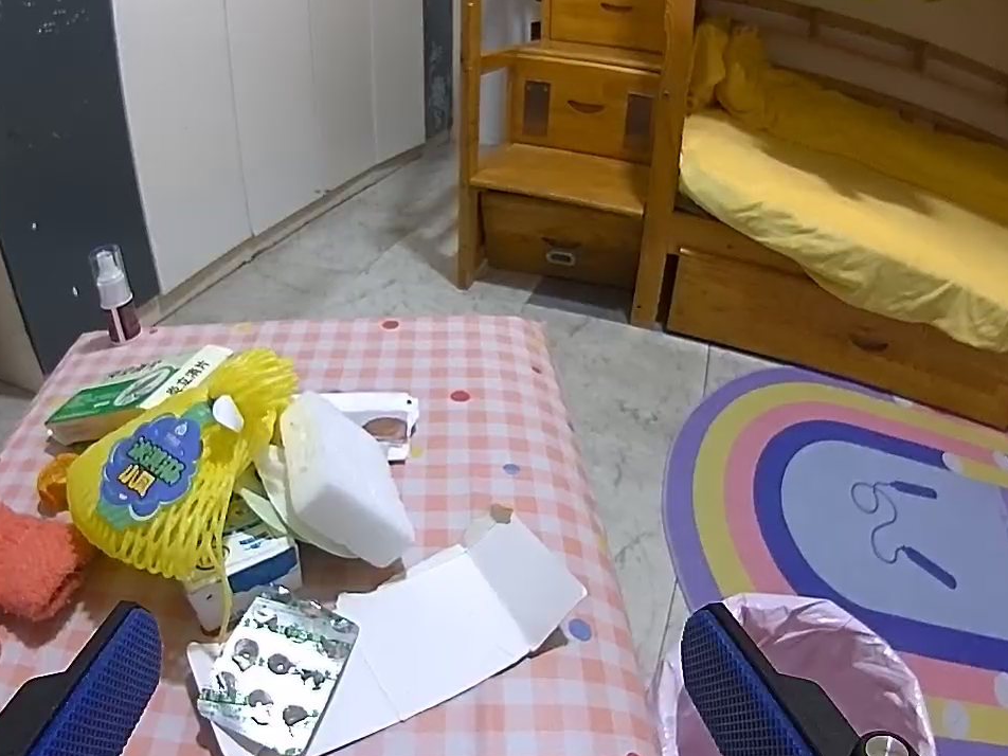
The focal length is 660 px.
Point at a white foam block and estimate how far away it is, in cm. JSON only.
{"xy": [344, 480], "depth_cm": 33.3}
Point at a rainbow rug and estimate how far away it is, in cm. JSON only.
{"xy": [974, 559], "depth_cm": 83.1}
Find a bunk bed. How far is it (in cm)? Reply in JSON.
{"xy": [942, 189], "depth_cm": 152.6}
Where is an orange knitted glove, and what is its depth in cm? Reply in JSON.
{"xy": [0, 559], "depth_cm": 33.8}
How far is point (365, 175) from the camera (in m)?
2.187
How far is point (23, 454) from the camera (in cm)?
46.1
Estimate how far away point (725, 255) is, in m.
1.239
